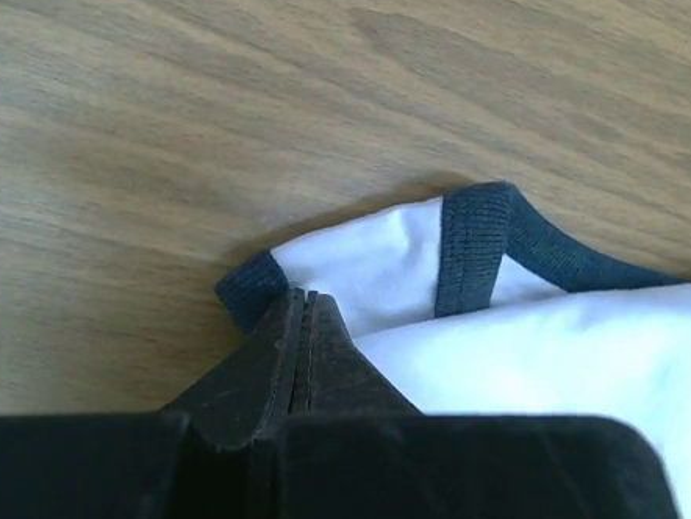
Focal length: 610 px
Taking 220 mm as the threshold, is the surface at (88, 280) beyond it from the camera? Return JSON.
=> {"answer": false}
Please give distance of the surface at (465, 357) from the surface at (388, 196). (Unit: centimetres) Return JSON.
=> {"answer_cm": 4.7}
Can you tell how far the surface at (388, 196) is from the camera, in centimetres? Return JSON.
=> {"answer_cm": 16.2}
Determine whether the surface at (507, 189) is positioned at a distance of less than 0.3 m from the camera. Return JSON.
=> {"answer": true}
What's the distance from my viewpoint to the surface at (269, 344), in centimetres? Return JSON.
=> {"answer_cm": 10.6}
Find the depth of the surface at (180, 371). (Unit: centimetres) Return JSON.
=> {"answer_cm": 15.1}
